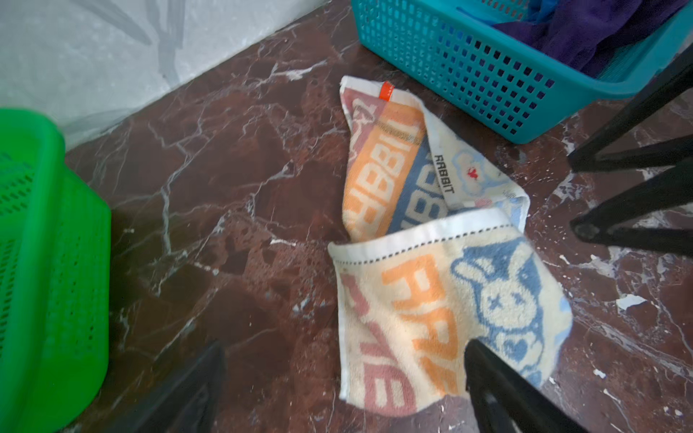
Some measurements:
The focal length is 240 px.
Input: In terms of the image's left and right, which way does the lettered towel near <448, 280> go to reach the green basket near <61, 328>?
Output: left
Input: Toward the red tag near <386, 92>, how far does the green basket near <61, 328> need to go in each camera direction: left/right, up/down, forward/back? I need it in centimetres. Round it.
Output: right 25, up 23 and forward 16
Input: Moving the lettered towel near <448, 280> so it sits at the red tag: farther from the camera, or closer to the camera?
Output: farther
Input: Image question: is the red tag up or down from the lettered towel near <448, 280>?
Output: up
